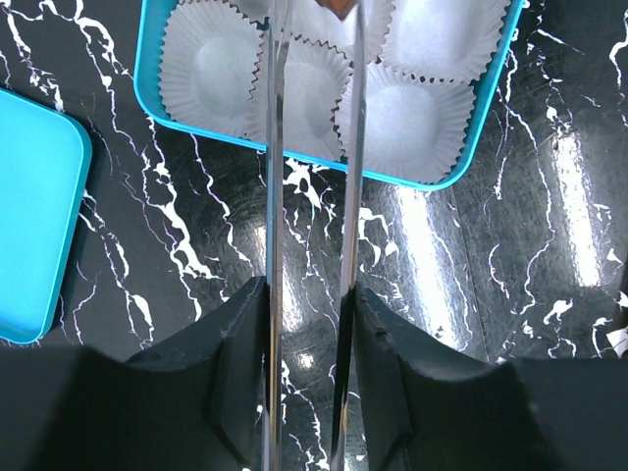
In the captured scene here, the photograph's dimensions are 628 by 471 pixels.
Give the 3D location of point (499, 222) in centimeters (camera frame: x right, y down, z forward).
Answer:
(12.4, -1.1, 25.5)

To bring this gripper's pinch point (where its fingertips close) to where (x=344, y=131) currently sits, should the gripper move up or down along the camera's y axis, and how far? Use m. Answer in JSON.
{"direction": "up", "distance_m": 0.082}

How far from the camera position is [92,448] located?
0.120 feet

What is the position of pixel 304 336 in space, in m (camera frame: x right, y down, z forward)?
(-0.008, 0.073, 0.288)

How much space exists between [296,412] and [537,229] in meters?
0.224

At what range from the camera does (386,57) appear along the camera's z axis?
8.49 inches

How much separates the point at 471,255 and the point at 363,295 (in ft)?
0.550

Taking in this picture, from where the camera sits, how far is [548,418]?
31 millimetres

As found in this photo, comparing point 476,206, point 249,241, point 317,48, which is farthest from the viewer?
point 249,241

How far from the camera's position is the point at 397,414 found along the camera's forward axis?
2.66 inches

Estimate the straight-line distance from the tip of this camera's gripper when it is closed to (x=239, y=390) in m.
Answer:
0.064

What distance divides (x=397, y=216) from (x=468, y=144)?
7.6 centimetres

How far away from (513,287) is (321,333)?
0.140m

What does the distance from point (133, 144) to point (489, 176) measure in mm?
244

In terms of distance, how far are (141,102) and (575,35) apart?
25.4 cm

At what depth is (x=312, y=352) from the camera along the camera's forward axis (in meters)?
0.291

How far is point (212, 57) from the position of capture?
8.69 inches

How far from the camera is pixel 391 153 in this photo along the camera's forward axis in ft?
0.789

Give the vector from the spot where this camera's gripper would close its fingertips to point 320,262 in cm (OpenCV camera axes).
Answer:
(0.5, -0.3, 12.5)

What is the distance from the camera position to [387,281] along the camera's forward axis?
0.272 meters

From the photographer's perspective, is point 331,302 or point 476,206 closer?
point 476,206

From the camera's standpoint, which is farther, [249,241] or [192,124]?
[249,241]

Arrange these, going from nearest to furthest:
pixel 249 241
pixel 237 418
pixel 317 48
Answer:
1. pixel 237 418
2. pixel 317 48
3. pixel 249 241

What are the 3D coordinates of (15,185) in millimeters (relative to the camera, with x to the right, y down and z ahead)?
(-222, -39, 280)

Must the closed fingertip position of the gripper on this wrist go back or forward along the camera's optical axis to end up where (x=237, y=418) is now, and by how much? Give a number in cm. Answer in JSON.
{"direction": "back", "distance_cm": 6.2}

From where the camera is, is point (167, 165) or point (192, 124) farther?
point (167, 165)

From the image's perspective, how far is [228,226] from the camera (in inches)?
10.82
